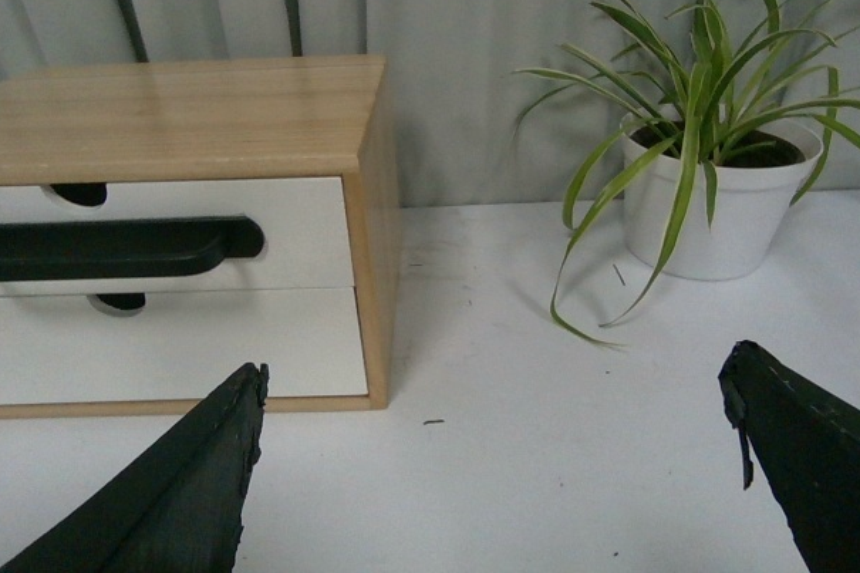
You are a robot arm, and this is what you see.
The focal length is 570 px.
Should a centred tool travel towards or away from the left side of the frame to grab the handle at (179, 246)? towards
In a 180-degree rotated copy of this photo, is the gripper to the left of the handle? yes
Placing a thin print of this photo face up on a lightbox and looking down, which side would the drawer at (44, 349) appear on: left or right? left
If the camera were level and pointing due north, would the drawer at (44, 349) be toward the east or west? west
